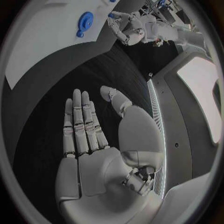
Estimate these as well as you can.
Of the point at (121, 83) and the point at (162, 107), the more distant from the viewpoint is the point at (162, 107).
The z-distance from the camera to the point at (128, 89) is 1.4 m.
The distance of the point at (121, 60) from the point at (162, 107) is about 1.9 m.
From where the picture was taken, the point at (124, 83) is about 1.3 m away.
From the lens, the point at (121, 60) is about 1.7 m away.
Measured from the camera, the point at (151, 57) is 2.1 m away.
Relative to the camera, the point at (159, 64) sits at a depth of 2.1 m.
